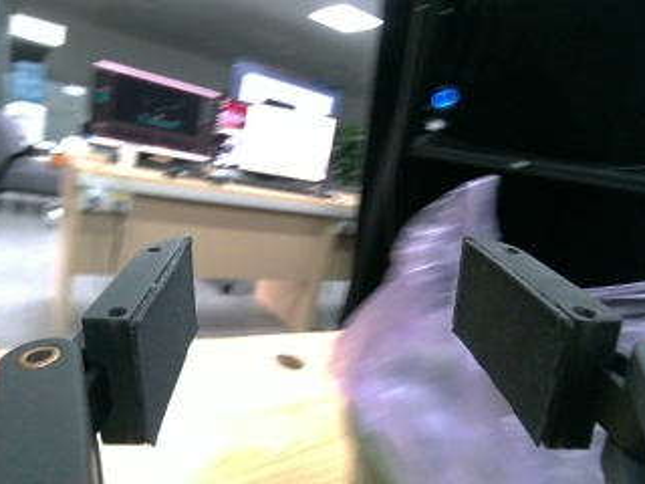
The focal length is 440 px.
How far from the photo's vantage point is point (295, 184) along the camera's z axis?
2230 millimetres

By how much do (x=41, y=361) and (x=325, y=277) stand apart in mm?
2071

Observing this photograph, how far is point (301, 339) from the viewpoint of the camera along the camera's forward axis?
0.76 meters

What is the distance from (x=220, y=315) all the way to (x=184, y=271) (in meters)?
2.23

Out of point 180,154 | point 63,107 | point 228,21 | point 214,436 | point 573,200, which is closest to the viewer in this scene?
point 214,436

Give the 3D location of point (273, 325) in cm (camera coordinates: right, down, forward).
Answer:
(-26.2, 43.6, 227.3)

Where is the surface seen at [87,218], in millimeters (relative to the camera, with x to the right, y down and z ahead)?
(-845, -84, 1507)

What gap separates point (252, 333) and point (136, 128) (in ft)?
3.62

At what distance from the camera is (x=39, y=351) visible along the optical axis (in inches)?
2.55

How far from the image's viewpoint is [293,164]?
7.392 ft

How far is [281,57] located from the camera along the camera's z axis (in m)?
4.12

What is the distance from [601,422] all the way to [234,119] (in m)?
2.31

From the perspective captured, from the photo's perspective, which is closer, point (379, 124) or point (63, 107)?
point (379, 124)

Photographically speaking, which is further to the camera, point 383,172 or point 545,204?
point 383,172

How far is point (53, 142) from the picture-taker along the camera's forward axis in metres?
3.50

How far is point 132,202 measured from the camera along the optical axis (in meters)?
1.57

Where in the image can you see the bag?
(424, 402)

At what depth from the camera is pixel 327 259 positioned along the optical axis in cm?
209.1
